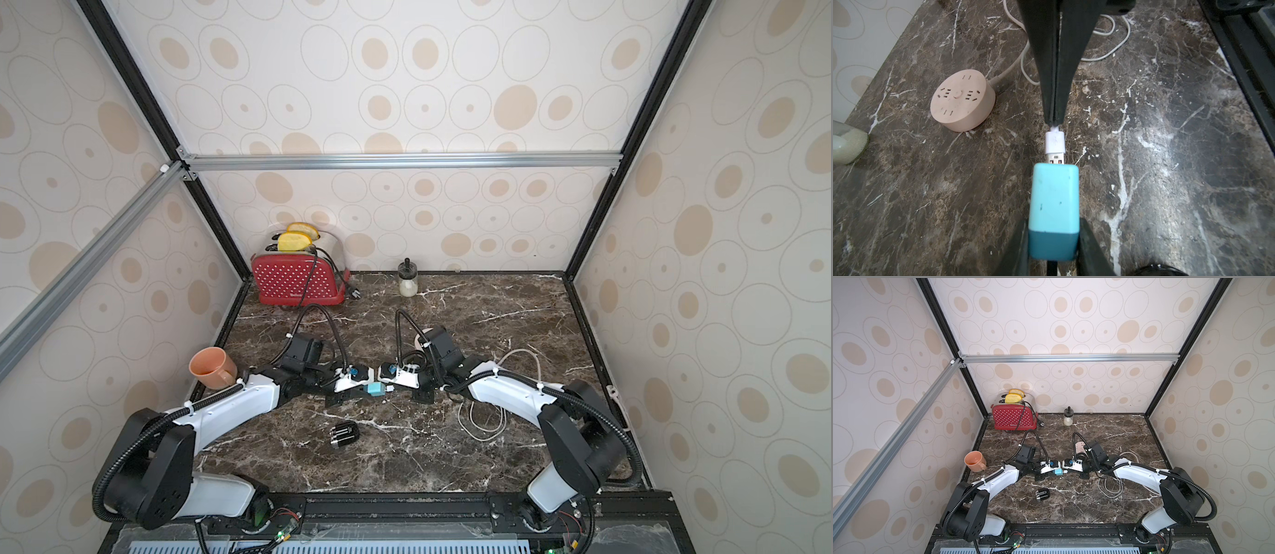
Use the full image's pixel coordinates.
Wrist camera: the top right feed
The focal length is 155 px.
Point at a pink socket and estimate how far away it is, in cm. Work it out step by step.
Position in the image: (962, 100)
Endpoints: (941, 123), (985, 79)
Size in the image = √((985 − 941)² + (123 − 79)²) = 62 px
Physical size ≈ 9.2 cm
Distance = focal length × physical size / size in the image = 155 × 9.2 / 62 = 23.0 cm
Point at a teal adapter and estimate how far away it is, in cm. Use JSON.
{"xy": [1054, 191], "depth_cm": 7.9}
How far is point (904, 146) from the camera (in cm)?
27.1
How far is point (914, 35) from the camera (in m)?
0.43
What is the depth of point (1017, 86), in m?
0.27
